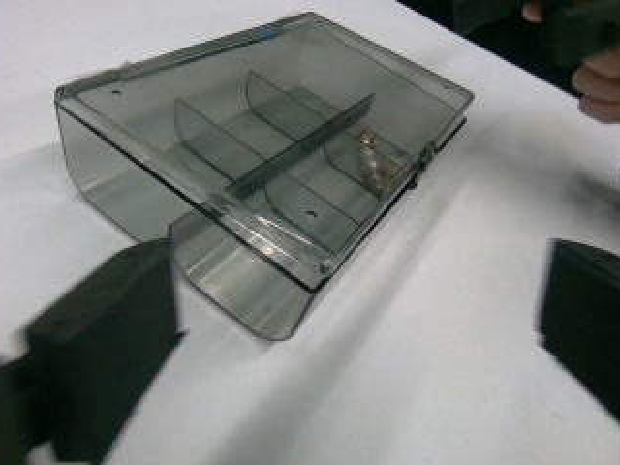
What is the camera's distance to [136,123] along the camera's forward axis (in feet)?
0.686

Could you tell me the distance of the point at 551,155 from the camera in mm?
365

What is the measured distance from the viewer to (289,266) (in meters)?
0.140

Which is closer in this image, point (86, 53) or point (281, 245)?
point (281, 245)

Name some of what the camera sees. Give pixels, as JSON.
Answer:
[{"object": "box", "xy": [268, 157]}]

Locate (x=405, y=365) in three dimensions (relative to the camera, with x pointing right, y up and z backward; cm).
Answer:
(4.2, -5.8, -18.2)

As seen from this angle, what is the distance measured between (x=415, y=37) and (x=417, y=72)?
0.236 meters

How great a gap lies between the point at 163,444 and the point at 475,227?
0.690 ft

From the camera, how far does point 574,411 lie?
19.0cm

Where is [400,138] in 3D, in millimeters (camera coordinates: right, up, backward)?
(62, 65, -288)

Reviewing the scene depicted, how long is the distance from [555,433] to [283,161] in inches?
7.13

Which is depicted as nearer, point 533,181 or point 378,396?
point 378,396

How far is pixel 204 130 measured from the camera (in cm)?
21.9

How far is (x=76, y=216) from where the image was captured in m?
0.186

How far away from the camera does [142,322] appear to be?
0.077 m

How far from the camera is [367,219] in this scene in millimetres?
169

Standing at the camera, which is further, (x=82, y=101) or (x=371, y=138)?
(x=371, y=138)

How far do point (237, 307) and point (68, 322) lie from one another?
0.113m
